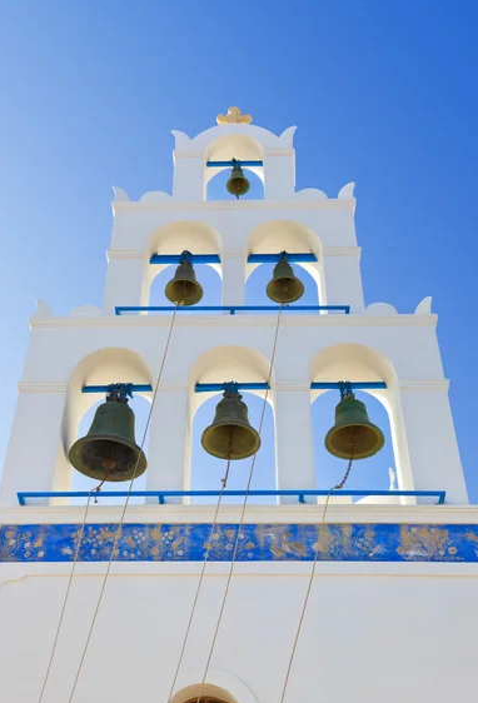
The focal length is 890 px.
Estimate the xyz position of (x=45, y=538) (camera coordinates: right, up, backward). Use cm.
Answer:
(-151, -146, -696)

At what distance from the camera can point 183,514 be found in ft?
23.1

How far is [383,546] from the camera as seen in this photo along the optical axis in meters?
6.95

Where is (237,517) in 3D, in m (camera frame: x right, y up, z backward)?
(-0.01, -1.31, -7.04)

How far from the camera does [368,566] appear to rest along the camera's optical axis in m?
6.82

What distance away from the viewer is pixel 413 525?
7.06 m

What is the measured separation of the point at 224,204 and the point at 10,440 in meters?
3.96

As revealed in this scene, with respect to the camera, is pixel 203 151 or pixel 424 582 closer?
pixel 424 582

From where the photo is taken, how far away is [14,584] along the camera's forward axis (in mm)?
6719

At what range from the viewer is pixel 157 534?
6980 millimetres

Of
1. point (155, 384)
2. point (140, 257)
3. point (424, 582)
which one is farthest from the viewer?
point (140, 257)

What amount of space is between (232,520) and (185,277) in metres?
2.80

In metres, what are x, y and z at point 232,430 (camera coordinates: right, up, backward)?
(-0.06, -0.64, -7.23)

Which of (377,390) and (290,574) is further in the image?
(377,390)

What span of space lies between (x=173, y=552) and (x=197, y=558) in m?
0.19

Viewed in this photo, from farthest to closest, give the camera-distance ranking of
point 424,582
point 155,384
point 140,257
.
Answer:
point 140,257 > point 155,384 > point 424,582

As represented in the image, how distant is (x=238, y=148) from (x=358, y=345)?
4.20 metres

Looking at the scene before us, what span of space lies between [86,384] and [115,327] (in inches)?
24.6

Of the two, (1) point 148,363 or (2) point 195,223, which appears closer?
(1) point 148,363

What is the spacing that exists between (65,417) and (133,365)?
2.91 feet

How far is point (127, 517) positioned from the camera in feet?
23.1

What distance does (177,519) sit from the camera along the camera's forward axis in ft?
23.1

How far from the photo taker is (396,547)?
694 cm
